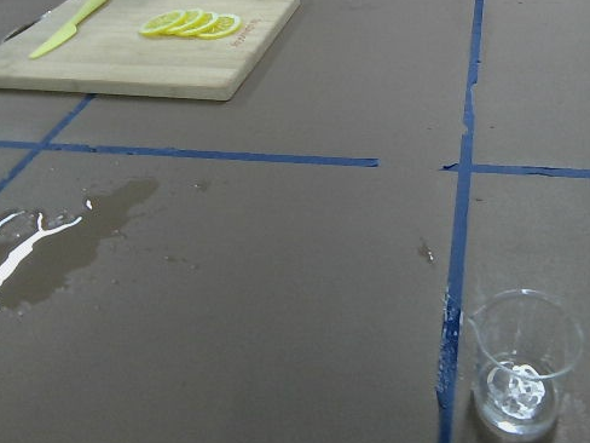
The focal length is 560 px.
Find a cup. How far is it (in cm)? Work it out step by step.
Pixel: (528, 338)
Opposite edges: (476, 367), (575, 362)
Apparent span = sqrt((575 - 476)**2 + (367 - 362)**2) = 99 px
Real span ~ 5.5 cm
Distance = focal length * real span / apparent span = 560 * 5.5 / 99 = 31.1 cm
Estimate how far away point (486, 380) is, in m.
0.307
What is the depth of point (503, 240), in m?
0.387
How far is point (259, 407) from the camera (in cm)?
30.7
